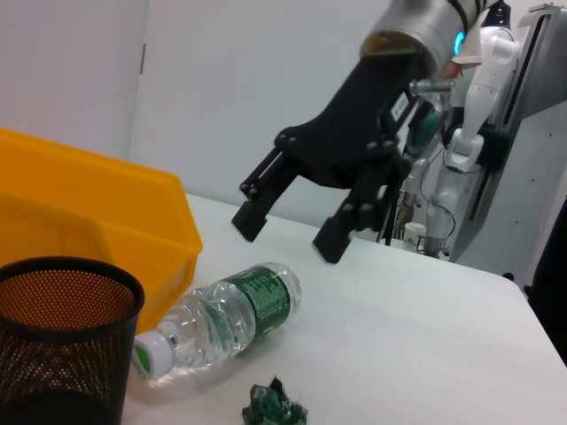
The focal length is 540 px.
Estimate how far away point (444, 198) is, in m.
1.802
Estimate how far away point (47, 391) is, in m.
0.275
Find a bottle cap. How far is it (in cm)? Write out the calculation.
Location: (152, 353)
Endpoints: (152, 331), (152, 379)
Span in the image = 379 - 331 = 48 px
Real span ≈ 3.1 cm
Distance from the camera = focal length * real span / span in the image = 540 * 3.1 / 48 = 34.9 cm
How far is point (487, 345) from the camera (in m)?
0.562
